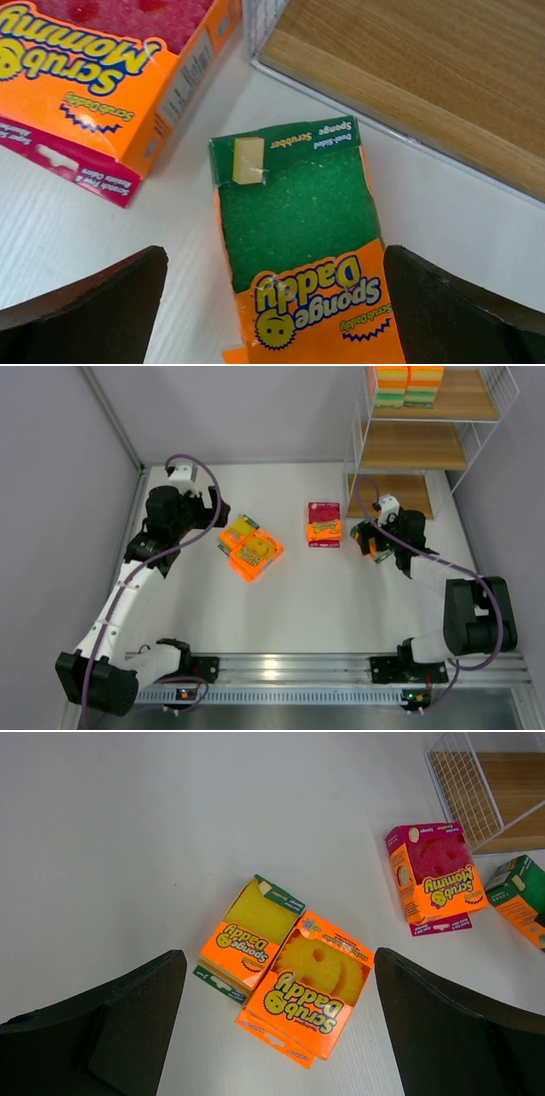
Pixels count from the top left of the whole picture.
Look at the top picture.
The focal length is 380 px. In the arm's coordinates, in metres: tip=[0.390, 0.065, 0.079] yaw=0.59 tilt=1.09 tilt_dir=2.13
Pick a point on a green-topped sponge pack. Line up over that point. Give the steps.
Green-topped sponge pack: pixel (302, 261)
Spot straight below the gripper: (271, 259)
Gap right in the picture: about 0.013 m
Gap up in the picture: about -0.002 m
Picture right, in the arm's axes = (cos(yaw), sin(yaw)) = (cos(0.59), sin(0.59)) = (0.831, 0.556)
Picture up, in the arm's axes = (-sin(yaw), cos(yaw)) = (-0.556, 0.831)
Move = gap right * picture right + gap up * picture up = 0.013 * (0.831, 0.556) + (-0.002) * (-0.556, 0.831) = (0.012, 0.006) m
New position = tip + move = (0.390, 0.065) + (0.012, 0.006) = (0.402, 0.071) m
Distance to move = sqrt(0.012^2 + 0.006^2) = 0.013 m
Lined up to begin with (within 0.02 m)? 0.013 < 0.02, so yes
